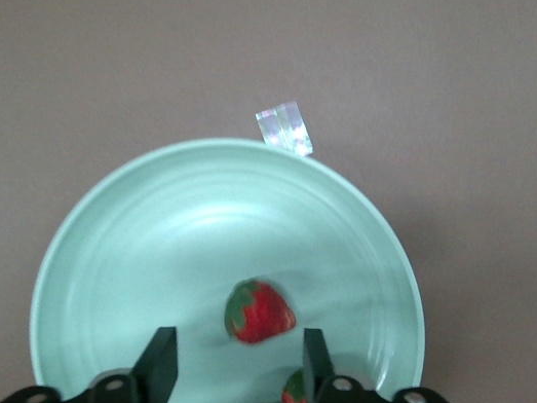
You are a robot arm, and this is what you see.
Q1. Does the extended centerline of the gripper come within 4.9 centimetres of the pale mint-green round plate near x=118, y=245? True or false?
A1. false

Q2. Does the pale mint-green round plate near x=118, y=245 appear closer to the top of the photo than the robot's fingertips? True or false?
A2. true

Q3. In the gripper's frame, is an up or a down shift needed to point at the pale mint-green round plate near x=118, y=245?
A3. up

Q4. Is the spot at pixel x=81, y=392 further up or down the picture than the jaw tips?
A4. down

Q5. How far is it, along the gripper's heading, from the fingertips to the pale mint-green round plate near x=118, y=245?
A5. 57 millimetres

